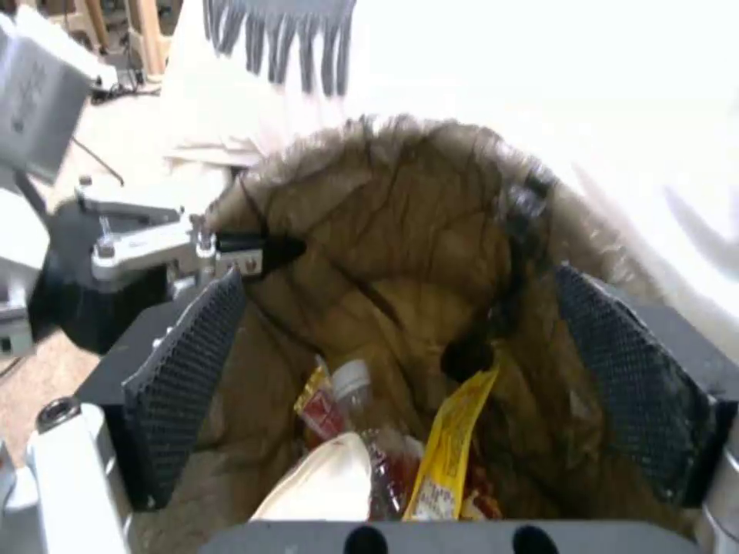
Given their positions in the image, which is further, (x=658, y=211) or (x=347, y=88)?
(x=347, y=88)

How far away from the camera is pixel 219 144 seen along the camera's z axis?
83.0cm

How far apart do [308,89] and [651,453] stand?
24.89 inches

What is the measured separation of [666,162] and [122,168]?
4.763 ft

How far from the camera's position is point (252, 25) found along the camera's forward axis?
692 mm

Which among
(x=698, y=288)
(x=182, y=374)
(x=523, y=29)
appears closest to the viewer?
(x=182, y=374)

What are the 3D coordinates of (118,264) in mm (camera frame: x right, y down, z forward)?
(-117, -4, 171)

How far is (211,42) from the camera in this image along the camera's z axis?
0.773 meters

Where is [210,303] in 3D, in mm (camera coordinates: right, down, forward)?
(-45, 6, 104)

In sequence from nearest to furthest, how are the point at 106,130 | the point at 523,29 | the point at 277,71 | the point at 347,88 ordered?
the point at 523,29 → the point at 347,88 → the point at 277,71 → the point at 106,130

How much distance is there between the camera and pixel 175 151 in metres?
0.788

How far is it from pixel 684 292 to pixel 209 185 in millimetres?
866

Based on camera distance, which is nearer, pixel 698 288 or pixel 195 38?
pixel 698 288

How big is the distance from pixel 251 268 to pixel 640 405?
7.26 inches

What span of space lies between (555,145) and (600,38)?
8.3 cm

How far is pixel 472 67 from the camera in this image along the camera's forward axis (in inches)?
17.37

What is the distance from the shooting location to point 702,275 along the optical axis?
0.339 metres

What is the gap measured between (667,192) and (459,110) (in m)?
0.224

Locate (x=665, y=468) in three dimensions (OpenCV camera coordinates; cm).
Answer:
(6.3, 3.1, 8.0)

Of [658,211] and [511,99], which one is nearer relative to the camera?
[658,211]

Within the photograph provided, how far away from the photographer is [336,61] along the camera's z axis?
1.881ft

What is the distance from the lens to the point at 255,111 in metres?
0.752

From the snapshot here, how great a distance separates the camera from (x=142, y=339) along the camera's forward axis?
88mm
